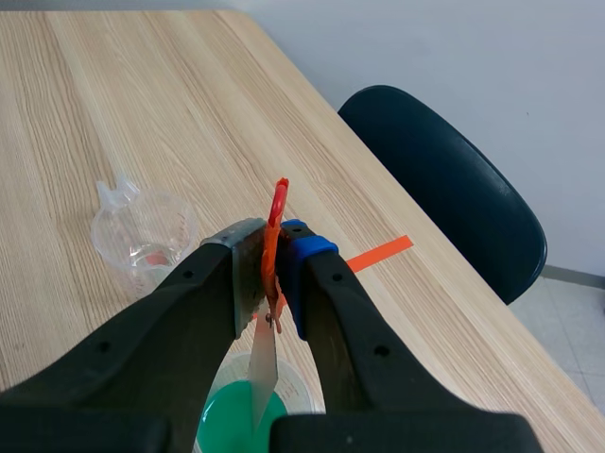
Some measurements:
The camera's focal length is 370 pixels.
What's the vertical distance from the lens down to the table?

39.9 centimetres

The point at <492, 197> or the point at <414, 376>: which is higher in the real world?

The point at <414, 376>

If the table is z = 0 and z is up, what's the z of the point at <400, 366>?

34.2 centimetres

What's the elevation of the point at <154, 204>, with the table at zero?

6.8 centimetres

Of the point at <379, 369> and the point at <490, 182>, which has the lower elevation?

The point at <490, 182>

